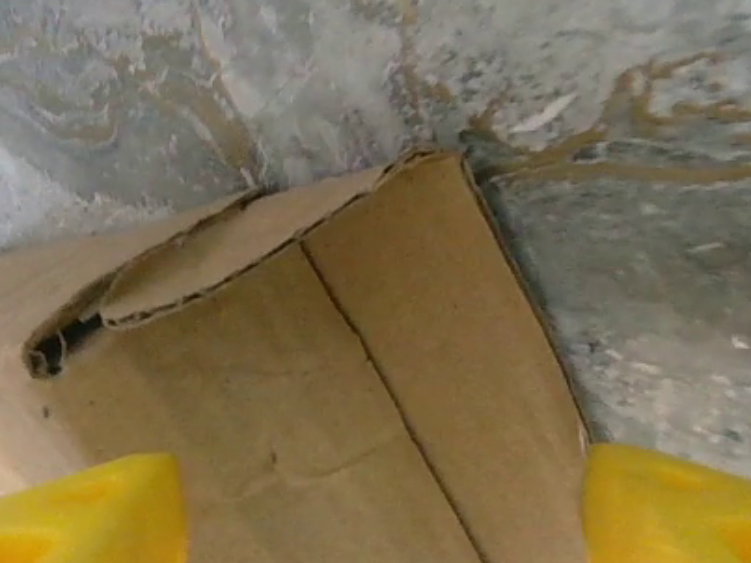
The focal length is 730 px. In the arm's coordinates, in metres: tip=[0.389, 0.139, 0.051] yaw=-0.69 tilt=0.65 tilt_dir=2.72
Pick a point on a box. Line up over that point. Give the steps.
Box: pixel (332, 345)
Spot straight below the gripper: (501, 337)
Offset right in the picture ≈ -0.024 m
Offset up in the picture ≈ -0.006 m
Picture right, in the arm's axes = (cos(yaw), sin(yaw)) = (cos(-0.69), sin(-0.69)) = (0.771, -0.637)
Picture up, in the arm's axes = (-sin(yaw), cos(yaw)) = (0.637, 0.771)
Move = offset right × picture right + offset up × picture up = -0.024 × (0.771, -0.637) + (-0.006) × (0.637, 0.771) = (-0.022, 0.011) m
Target = tip + move = (0.389, 0.139) + (-0.022, 0.011) = (0.367, 0.150) m
Length of the move = √((-0.022)² + 0.011²) = 0.025 m
Lined up to begin with (within 0.02 m)? 0.025 ≥ 0.02, so no
